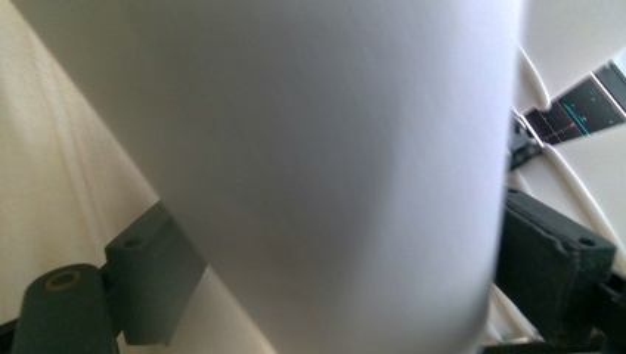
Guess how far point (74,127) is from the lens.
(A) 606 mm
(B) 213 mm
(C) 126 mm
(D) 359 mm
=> (C)
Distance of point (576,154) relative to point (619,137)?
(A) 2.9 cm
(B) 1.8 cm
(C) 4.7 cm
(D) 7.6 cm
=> (B)
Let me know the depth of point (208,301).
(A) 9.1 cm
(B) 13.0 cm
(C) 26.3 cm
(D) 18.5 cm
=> (B)
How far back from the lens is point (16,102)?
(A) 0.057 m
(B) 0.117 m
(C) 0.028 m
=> (B)
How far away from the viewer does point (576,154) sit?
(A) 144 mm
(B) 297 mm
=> (A)
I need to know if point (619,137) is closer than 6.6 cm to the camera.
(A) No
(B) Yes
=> (A)
